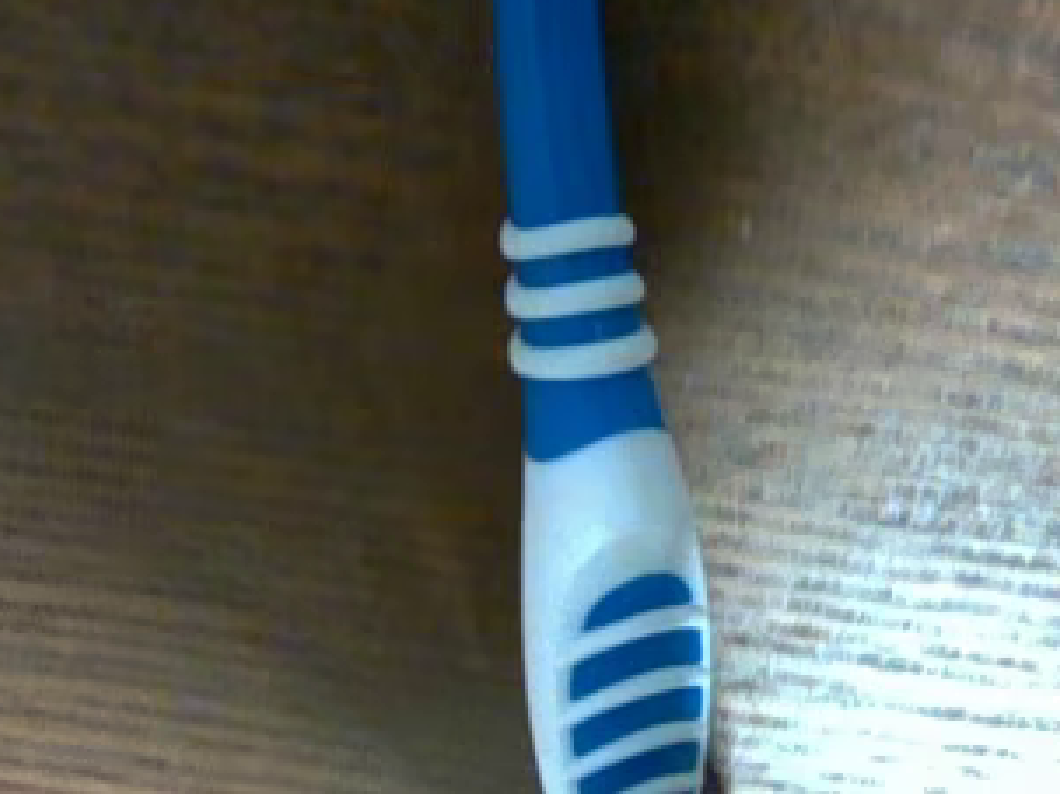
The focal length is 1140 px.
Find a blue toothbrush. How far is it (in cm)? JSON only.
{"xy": [610, 536], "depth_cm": 7.4}
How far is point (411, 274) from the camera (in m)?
0.08
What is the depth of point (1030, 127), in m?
0.07
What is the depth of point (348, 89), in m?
0.07
